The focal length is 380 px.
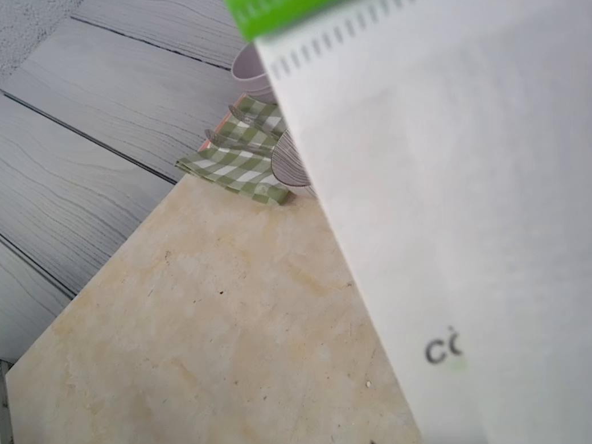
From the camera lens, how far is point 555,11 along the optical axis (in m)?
0.046

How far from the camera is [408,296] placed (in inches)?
2.47

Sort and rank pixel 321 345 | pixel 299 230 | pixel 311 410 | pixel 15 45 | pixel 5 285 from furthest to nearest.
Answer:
pixel 5 285
pixel 15 45
pixel 299 230
pixel 321 345
pixel 311 410

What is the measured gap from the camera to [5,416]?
0.431m

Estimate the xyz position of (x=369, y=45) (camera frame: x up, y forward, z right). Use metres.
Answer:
(0.021, 0.051, 0.009)

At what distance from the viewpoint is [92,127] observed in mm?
531

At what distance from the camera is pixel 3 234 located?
1.646 ft

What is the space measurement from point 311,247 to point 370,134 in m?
0.312

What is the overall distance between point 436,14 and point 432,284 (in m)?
0.036

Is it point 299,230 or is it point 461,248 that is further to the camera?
point 299,230

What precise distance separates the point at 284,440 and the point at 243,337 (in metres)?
0.094

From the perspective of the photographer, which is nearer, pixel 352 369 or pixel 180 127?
pixel 352 369

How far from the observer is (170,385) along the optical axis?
351 mm

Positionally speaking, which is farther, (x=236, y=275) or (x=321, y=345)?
(x=236, y=275)

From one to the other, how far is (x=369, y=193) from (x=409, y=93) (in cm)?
1.4

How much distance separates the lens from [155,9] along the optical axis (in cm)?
54.4

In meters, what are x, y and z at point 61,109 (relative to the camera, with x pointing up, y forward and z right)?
(0.137, 0.506, -0.310)

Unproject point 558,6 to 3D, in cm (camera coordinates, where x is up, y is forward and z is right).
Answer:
(2.3, 4.6, 3.0)

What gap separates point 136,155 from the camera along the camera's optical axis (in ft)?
1.881

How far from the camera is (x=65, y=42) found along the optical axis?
1.618 feet

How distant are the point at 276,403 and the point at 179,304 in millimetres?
165

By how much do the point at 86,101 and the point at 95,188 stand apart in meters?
0.112

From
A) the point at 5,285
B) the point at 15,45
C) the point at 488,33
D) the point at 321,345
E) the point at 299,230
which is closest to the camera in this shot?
the point at 488,33
